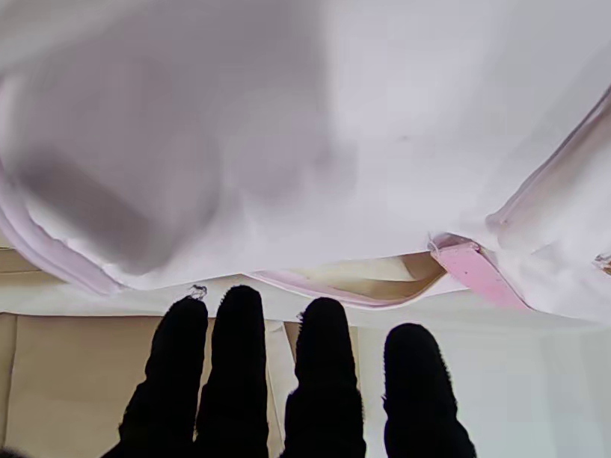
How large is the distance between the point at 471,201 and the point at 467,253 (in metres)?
0.055

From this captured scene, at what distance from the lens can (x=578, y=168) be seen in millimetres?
193

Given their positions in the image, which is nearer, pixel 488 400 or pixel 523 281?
pixel 523 281

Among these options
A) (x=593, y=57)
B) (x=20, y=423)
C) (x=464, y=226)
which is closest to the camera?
(x=593, y=57)

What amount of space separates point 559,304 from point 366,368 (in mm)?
248

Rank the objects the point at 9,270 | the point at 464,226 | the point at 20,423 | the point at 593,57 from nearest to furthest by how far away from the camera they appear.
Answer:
1. the point at 593,57
2. the point at 464,226
3. the point at 20,423
4. the point at 9,270

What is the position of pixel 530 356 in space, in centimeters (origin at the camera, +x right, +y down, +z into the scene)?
(25.3, 14.7, 51.7)

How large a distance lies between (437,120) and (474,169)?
0.047 metres

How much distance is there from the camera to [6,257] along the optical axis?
63.3 centimetres

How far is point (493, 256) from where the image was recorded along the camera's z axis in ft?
0.970

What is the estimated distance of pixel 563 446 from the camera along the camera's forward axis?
477 millimetres

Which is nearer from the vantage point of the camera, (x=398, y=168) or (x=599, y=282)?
(x=398, y=168)

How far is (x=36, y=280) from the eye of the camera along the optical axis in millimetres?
590

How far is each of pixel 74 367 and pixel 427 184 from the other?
53.7cm

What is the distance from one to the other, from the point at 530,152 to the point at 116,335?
539 millimetres

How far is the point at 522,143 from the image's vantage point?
0.663ft

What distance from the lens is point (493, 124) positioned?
0.625 ft

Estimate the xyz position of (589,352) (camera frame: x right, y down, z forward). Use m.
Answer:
(0.315, 0.140, 0.520)

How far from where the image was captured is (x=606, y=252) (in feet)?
0.796

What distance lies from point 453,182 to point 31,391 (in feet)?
1.960

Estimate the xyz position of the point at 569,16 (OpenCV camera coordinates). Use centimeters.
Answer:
(7.8, -6.4, 14.2)

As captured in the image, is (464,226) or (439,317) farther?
(439,317)

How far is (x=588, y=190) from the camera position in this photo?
199 millimetres
